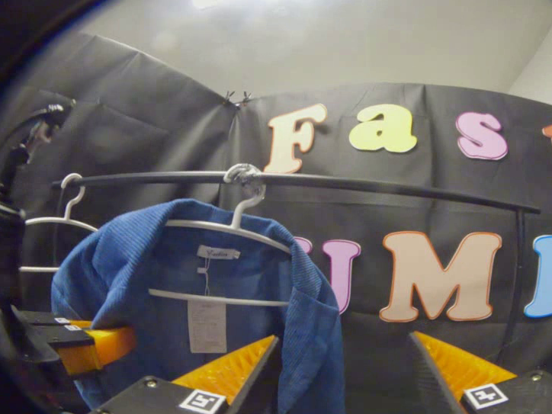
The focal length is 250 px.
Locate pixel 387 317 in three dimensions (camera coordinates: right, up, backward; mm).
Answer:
(312, -365, -582)

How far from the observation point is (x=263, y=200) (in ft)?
3.04

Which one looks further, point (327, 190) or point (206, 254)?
point (327, 190)

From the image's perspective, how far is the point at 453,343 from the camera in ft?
1.49

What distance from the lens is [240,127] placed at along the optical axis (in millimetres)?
1143

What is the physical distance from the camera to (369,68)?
104.2 cm

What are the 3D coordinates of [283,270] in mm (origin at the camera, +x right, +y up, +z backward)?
(8, -99, -330)

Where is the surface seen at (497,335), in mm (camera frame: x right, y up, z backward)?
(622, -417, -384)

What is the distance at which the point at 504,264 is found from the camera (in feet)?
1.43

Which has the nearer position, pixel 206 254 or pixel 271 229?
pixel 206 254

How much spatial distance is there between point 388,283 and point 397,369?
333 millimetres

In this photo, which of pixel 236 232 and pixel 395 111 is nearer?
pixel 236 232

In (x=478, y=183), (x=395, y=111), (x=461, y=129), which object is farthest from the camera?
(x=395, y=111)

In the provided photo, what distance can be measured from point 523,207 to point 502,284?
37.2 centimetres

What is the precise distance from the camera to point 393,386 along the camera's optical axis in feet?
1.64

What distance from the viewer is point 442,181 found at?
61.8 cm

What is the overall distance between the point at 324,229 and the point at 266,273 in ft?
1.54

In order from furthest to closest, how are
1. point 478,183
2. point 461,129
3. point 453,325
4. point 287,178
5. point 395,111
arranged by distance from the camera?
1. point 395,111
2. point 461,129
3. point 478,183
4. point 453,325
5. point 287,178

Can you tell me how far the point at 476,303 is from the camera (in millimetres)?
452

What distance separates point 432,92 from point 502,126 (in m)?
0.32

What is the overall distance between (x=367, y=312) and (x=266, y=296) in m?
0.47

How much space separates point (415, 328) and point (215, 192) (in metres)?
0.94

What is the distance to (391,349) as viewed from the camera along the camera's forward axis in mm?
549
